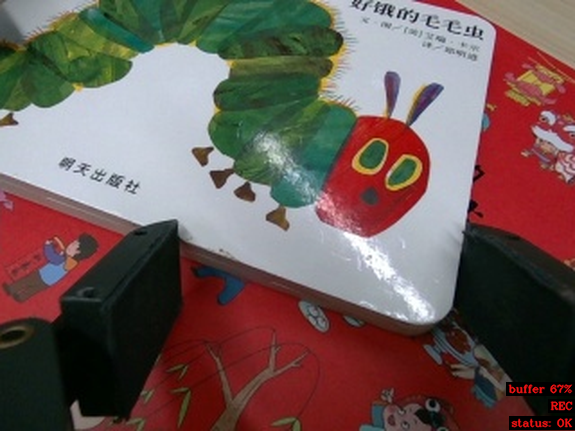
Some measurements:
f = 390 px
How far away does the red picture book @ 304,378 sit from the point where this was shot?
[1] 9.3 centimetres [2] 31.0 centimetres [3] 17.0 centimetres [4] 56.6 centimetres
1
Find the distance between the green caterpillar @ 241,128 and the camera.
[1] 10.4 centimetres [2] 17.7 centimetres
1
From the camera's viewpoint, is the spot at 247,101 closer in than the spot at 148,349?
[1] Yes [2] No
2
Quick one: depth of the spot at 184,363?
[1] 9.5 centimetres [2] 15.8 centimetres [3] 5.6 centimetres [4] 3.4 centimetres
1
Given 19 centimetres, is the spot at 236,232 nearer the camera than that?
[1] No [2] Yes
2
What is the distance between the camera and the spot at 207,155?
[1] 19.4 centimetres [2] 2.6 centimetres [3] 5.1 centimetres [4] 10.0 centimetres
4
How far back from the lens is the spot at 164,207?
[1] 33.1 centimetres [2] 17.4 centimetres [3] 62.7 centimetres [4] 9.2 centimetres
4
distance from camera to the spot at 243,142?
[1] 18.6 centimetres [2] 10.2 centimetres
2
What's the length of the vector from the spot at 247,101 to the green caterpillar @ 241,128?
1.1 centimetres
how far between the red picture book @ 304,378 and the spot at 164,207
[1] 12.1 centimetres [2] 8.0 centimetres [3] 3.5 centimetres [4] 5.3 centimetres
4
